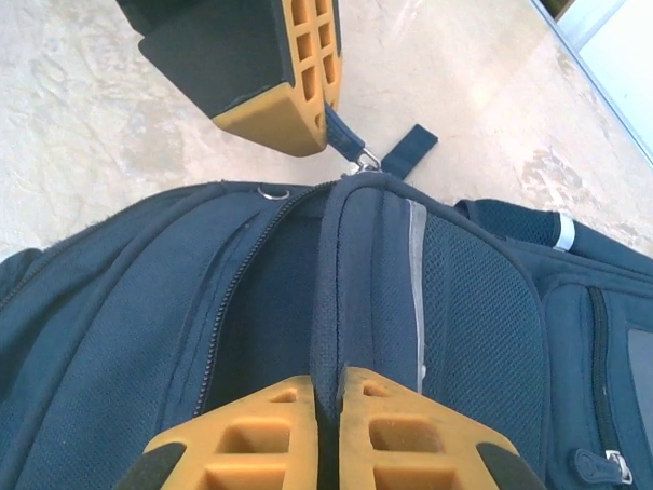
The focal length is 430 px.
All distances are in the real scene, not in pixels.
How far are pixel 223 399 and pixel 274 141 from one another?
9.3 cm

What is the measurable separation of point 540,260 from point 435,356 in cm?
13.7

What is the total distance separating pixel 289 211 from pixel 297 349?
0.054m

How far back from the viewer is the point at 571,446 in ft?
0.653

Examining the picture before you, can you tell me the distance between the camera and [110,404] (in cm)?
13.1

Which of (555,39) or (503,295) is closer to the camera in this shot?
(503,295)

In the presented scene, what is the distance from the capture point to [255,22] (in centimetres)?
12.7

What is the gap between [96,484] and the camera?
12.5cm

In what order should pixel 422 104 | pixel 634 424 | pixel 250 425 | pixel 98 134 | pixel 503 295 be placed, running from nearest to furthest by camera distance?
pixel 250 425 → pixel 503 295 → pixel 634 424 → pixel 98 134 → pixel 422 104

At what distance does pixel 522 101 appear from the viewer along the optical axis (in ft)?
1.496

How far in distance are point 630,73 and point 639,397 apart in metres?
0.517

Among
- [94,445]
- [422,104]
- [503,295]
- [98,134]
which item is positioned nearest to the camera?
[94,445]

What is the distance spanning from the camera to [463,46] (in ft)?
1.552

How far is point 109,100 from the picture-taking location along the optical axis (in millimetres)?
309

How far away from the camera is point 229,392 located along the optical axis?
13.8 centimetres

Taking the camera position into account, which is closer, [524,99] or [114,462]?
[114,462]

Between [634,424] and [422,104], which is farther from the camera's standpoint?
[422,104]

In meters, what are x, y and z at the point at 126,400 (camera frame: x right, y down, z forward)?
(-0.062, 0.048, 0.131)

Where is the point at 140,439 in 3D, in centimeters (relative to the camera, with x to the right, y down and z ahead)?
(-5.6, 5.9, 12.9)

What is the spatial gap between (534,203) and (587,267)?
0.479 feet

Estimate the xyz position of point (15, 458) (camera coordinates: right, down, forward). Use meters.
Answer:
(-0.090, 0.061, 0.123)

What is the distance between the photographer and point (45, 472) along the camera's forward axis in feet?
0.401

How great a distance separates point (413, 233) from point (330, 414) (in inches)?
3.41
